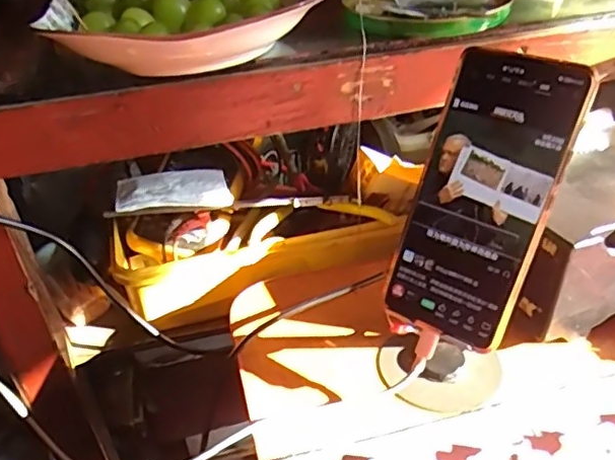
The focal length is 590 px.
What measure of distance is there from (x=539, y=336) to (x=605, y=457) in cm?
10.3

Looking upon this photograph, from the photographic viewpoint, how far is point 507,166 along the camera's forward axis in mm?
334

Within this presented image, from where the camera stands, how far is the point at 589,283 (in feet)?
1.29

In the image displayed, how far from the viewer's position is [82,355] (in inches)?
20.58

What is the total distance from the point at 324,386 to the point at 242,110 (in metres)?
0.20

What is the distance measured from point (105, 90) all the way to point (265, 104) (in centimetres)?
10.9

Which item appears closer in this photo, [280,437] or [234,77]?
[280,437]

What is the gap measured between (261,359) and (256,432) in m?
0.07

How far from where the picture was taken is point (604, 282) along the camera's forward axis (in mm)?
400

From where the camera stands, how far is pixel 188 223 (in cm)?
53.7

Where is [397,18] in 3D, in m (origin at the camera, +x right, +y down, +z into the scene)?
(0.066, -0.157, 0.443)

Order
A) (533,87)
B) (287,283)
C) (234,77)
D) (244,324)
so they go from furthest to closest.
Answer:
(287,283) > (244,324) > (234,77) > (533,87)

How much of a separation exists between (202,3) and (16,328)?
28.9cm

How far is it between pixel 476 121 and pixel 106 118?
0.779ft

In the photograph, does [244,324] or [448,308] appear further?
[244,324]

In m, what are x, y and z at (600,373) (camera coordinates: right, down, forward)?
(0.196, 0.097, 0.396)

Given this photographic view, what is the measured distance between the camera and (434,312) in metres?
0.36

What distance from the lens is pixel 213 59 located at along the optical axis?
387mm

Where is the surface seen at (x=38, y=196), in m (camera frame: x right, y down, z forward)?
(-0.308, -0.039, 0.665)

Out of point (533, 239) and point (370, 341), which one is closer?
point (533, 239)

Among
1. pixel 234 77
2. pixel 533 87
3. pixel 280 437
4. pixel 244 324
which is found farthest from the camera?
pixel 244 324

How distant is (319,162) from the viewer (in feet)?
1.81

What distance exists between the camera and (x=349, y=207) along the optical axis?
1.839 ft
